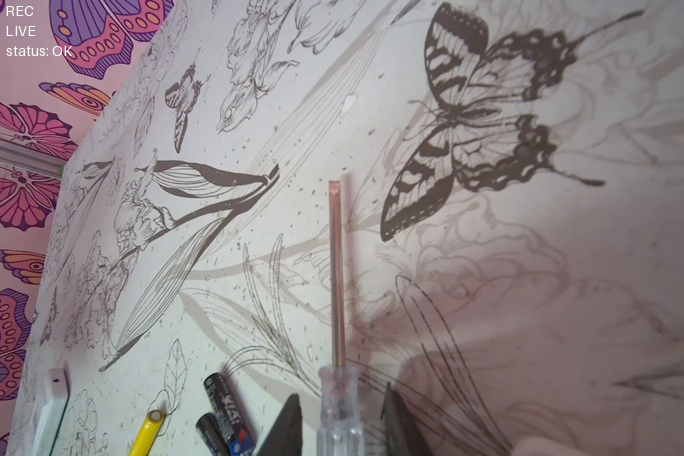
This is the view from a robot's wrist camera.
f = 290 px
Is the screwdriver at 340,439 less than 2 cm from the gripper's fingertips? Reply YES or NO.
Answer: YES.
